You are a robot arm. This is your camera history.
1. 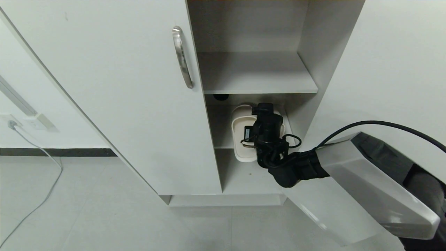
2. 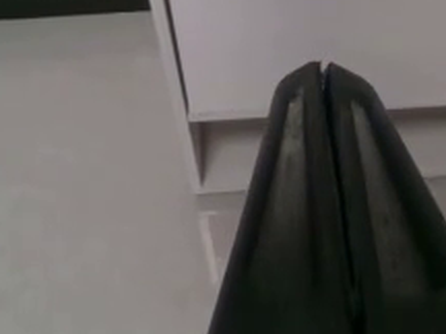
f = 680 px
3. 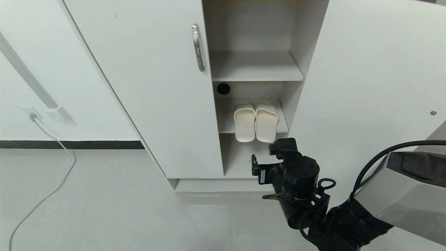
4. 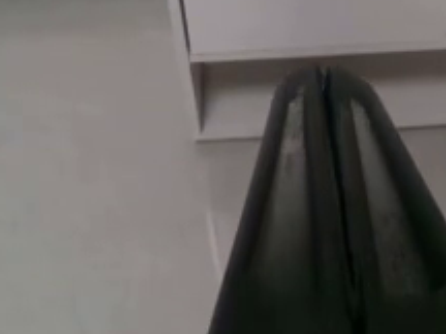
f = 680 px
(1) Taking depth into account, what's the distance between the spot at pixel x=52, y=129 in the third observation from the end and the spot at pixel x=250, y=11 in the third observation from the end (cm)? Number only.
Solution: 29.9
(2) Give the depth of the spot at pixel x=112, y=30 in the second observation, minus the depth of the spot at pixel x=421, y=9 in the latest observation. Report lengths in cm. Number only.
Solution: 18.7
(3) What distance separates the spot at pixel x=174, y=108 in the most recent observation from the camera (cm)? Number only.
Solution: 65.9
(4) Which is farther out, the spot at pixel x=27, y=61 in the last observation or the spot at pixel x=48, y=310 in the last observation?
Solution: spot at pixel x=27, y=61 in the last observation
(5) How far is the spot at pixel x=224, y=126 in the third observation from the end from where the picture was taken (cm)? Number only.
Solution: 59.2
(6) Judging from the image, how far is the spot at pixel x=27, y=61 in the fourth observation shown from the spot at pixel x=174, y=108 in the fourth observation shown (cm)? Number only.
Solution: 16.5
